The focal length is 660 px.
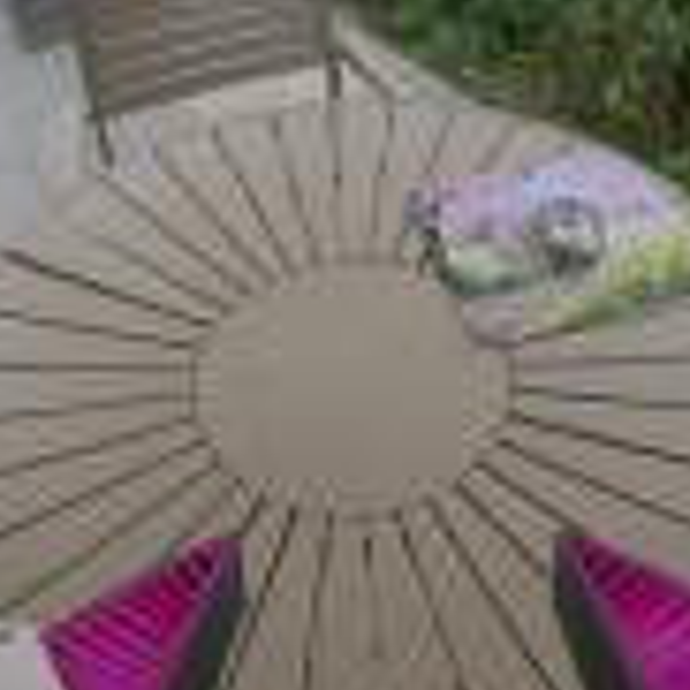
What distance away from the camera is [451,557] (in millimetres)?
428

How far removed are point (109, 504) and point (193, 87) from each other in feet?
3.023

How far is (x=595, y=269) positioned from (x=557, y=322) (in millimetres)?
79

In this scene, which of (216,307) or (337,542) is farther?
(216,307)

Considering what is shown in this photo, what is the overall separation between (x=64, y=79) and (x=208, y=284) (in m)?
2.529

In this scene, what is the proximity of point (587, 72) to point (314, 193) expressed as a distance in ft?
5.354

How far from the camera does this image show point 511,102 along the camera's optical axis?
7.013 ft

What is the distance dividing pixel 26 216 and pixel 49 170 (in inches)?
9.62

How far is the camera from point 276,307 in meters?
0.582

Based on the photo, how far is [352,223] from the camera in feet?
2.108

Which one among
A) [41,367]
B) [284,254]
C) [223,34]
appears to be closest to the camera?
[41,367]

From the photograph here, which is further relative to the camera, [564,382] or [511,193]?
[511,193]

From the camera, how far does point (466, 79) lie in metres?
2.265

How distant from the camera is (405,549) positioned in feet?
1.433

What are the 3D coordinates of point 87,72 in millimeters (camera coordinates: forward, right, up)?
(1096, -491, 495)

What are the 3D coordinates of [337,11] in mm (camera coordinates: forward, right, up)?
(2700, -57, 1480)

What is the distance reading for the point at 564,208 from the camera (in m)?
0.604

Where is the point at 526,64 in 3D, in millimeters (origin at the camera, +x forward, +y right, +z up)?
(2141, 635, 991)

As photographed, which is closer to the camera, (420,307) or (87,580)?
(87,580)

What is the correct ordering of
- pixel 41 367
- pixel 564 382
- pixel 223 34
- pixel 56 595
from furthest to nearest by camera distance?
pixel 223 34 > pixel 41 367 > pixel 564 382 > pixel 56 595

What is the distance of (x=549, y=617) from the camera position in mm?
393

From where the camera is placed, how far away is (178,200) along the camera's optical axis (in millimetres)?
686

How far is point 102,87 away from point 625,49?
4.965 ft
